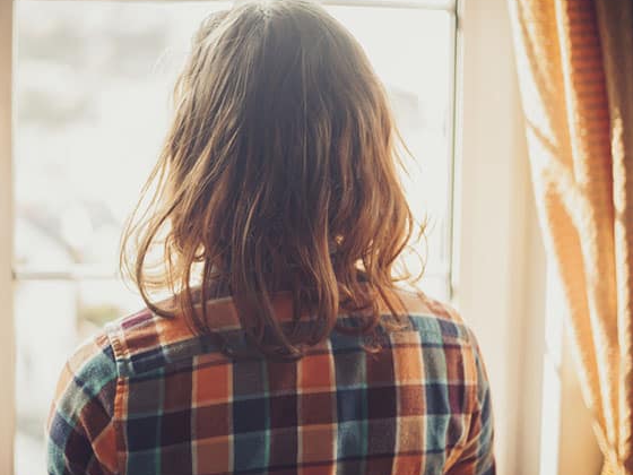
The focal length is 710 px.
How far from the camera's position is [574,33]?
3.25 feet

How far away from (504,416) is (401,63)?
25.3 inches

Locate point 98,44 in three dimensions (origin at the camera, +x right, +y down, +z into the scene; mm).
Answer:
(-358, -317, 1144)

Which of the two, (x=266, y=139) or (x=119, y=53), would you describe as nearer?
(x=266, y=139)

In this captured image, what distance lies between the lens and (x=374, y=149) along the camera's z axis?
742 mm

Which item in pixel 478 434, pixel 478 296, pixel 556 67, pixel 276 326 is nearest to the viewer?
pixel 276 326

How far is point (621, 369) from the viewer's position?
1013 mm

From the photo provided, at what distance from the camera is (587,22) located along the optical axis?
0.99m

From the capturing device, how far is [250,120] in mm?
693

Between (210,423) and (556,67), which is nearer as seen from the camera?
(210,423)

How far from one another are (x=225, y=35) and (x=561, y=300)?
632 mm

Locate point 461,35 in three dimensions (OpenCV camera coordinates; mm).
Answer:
(249, -347, 1240)

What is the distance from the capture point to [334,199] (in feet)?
2.42

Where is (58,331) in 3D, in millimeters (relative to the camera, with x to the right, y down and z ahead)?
(-434, 159, 1169)

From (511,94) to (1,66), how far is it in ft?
2.78

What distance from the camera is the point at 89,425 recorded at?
0.68m

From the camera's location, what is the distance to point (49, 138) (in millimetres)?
1135

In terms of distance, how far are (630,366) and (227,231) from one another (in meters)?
0.63

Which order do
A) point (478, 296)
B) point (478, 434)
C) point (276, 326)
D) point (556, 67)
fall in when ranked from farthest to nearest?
point (478, 296) → point (556, 67) → point (478, 434) → point (276, 326)

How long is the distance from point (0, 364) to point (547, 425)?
2.94 ft

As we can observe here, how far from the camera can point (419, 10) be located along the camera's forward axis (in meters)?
1.25

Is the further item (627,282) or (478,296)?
(478,296)

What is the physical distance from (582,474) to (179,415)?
0.77 metres
